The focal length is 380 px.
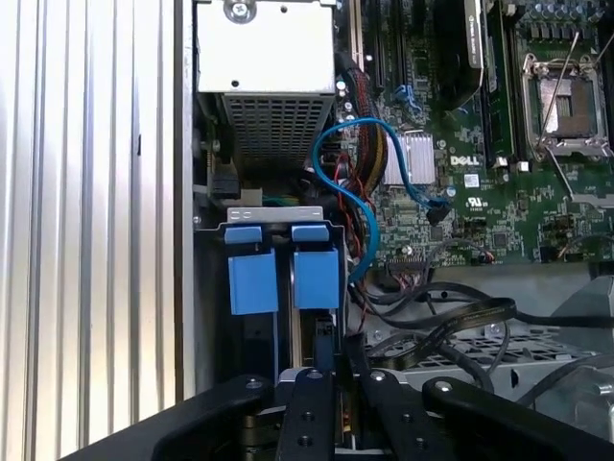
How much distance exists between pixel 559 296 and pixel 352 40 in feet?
0.96

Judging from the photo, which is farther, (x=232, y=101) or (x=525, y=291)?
(x=525, y=291)

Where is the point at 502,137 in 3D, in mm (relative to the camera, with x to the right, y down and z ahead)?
(163, -81, 313)

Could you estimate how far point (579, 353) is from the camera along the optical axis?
25.5 centimetres

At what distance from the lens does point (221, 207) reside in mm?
200

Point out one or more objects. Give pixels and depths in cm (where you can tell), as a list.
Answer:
- disk (318,279): 17.3 cm
- blue cable (318,150)

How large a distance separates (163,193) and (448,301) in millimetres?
260

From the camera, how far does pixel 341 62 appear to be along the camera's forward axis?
0.856 ft

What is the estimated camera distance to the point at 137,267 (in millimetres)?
310

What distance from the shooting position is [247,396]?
0.10 meters

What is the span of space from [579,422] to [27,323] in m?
0.38

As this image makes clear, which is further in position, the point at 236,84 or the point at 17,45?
the point at 17,45

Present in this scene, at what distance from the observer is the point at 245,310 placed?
0.550 feet

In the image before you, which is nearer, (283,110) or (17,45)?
(283,110)

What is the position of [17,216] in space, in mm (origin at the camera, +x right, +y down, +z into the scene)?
(-230, -15, 299)

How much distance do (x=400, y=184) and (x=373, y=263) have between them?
0.07 m

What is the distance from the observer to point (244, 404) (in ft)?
0.31

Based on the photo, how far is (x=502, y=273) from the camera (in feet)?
1.11
